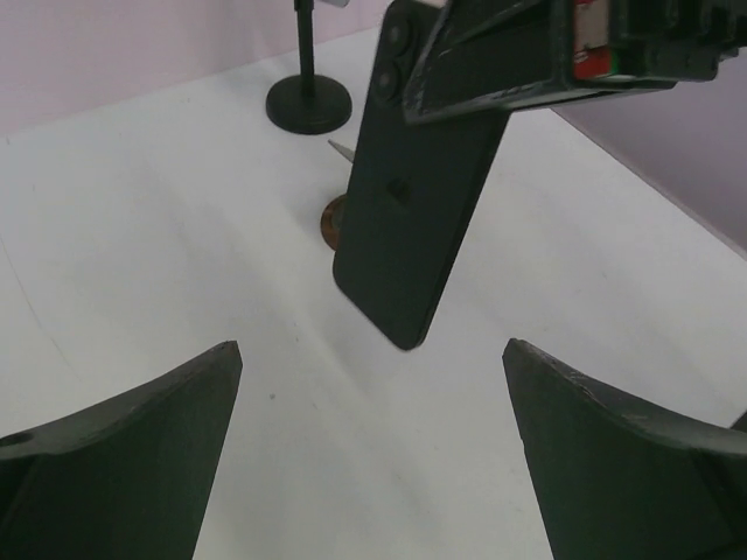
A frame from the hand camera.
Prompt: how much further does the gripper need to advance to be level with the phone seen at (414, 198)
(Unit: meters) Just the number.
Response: 0.070

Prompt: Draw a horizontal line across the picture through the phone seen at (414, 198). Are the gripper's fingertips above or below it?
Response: Below.

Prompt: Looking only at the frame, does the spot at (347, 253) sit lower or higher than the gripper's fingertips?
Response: Higher.

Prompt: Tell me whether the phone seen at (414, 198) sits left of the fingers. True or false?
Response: False.

